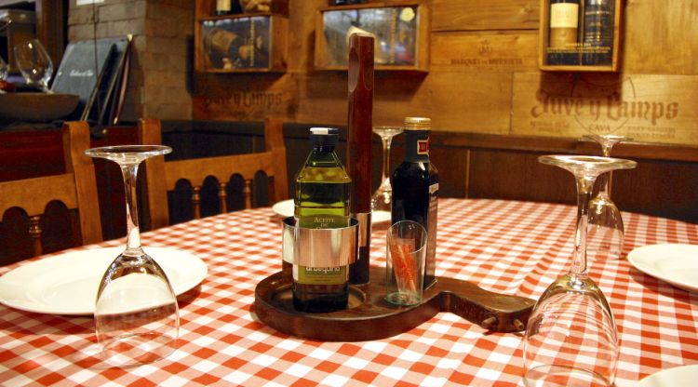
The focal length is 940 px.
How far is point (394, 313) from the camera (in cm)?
111.6
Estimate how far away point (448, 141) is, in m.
2.540
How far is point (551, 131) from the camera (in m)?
2.381
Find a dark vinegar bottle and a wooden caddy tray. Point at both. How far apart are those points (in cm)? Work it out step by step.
Dark vinegar bottle: at (417, 188), depth: about 117.7 cm
Wooden caddy tray: at (385, 313), depth: about 111.3 cm
Gap in the image plane: about 15.5 cm
Depth gap = 117.7 - 111.3 = 6.4 cm
Straight-line distance = sqrt(gap in the image plane^2 + depth gap^2) = sqrt(15.5^2 + 6.4^2) = 16.8 cm
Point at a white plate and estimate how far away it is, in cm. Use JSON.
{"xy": [289, 208], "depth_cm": 178.7}
